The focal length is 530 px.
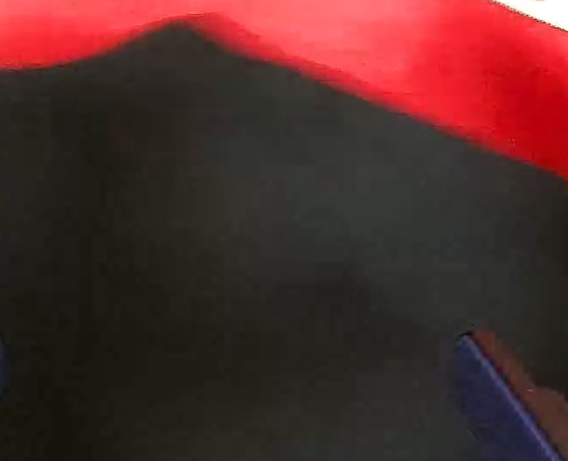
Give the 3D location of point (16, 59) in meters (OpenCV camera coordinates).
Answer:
(-0.111, -0.070, 0.193)

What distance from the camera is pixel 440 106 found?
0.24 metres

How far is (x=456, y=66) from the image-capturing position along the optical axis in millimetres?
256

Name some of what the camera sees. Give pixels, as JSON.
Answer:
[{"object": "pants", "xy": [184, 243]}]

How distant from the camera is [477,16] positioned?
0.905 ft

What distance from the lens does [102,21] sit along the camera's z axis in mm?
209

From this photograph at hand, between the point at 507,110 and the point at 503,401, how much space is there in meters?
0.20

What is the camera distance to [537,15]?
0.30 meters

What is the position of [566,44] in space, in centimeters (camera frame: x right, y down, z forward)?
(18.7, -11.3, 29.6)

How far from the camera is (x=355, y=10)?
250 millimetres

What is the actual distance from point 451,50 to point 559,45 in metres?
0.10

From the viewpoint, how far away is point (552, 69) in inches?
11.04

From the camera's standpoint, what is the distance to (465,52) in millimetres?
262
